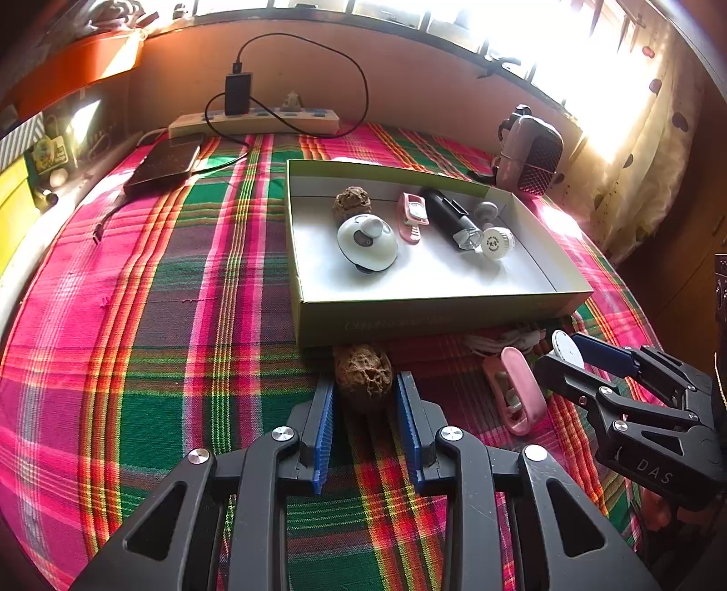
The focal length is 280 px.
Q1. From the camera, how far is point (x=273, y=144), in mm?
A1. 294mm.

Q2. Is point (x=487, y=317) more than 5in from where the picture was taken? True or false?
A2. True.

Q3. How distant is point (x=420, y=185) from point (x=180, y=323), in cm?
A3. 22.1cm.

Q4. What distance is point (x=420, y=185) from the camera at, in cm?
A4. 23.5cm.

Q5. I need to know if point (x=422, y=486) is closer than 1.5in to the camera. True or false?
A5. False.

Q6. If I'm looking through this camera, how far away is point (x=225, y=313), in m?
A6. 0.139m.

